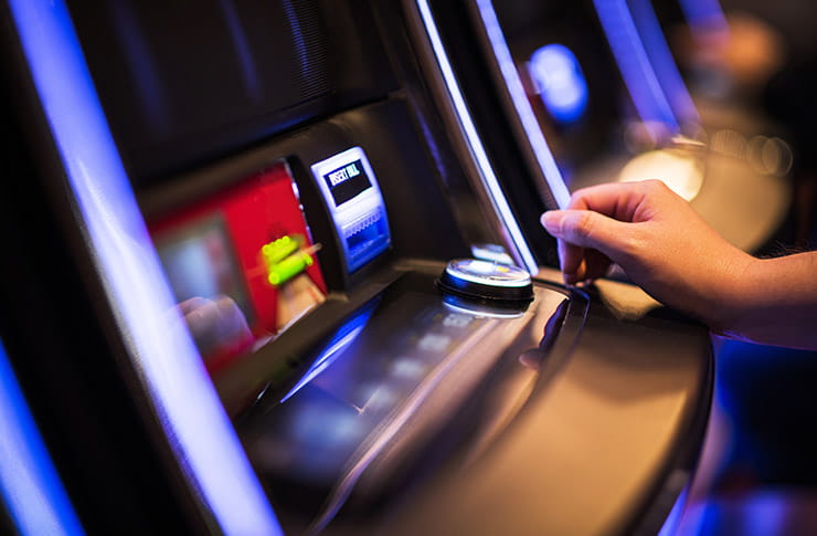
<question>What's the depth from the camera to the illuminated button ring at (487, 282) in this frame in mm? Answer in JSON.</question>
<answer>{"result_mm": 807}</answer>
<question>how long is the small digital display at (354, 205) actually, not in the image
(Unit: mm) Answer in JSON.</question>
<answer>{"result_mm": 90}</answer>
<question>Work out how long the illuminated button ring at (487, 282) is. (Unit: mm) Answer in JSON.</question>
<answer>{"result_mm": 75}</answer>
